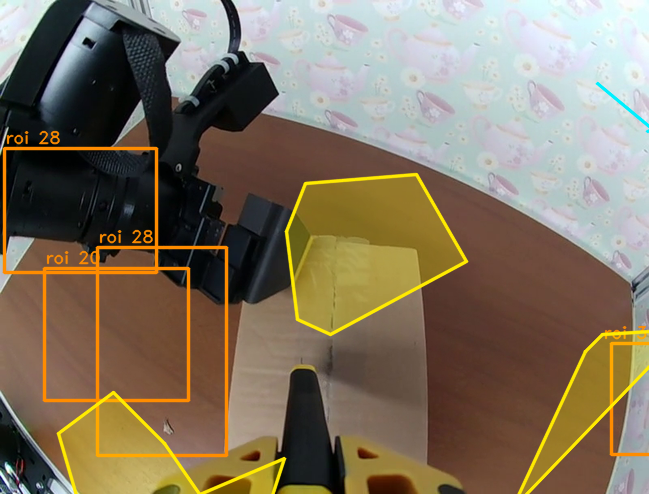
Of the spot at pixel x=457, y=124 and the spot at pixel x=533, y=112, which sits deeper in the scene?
the spot at pixel x=457, y=124
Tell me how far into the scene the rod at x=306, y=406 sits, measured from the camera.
3.8 inches
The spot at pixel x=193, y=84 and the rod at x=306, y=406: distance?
31.0 inches
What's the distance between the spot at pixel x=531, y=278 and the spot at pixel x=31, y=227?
22.4 inches
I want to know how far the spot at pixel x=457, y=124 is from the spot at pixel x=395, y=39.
6.8 inches
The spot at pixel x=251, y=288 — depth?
7.8 inches
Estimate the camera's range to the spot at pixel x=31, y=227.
4.7 inches
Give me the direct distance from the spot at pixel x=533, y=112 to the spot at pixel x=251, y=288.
19.1 inches
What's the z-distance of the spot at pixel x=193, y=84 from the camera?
26.1 inches
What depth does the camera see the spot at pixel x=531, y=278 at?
17.2 inches
